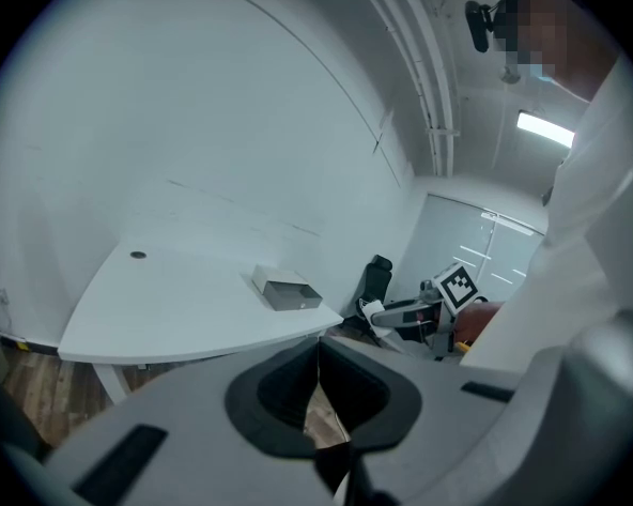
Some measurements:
The box at <286, 289> — depth? Answer in a sentence.
Answer: The box at <286, 289> has a depth from the camera of 0.71 meters.
Guess how far the spot at pixel <288, 255> is from the lens. Answer in a sentence.
Answer: The spot at pixel <288, 255> lies at roughly 1.09 meters from the camera.
What's the spatial distance between the spot at pixel <453, 211> and the box at <286, 289>? Answer in a sentence.
Answer: The box at <286, 289> lies at a distance from the spot at pixel <453, 211> of about 2.58 meters.
How far is it from the spot at pixel <359, 238> over to the spot at pixel <195, 150>? Answer in a sentence.
Answer: The Euclidean distance from the spot at pixel <359, 238> to the spot at pixel <195, 150> measures 1.54 meters.
Depth estimate for the spot at pixel <195, 150>, please. Answer in a sentence.
Answer: Measured from the camera, the spot at pixel <195, 150> is 0.52 meters away.
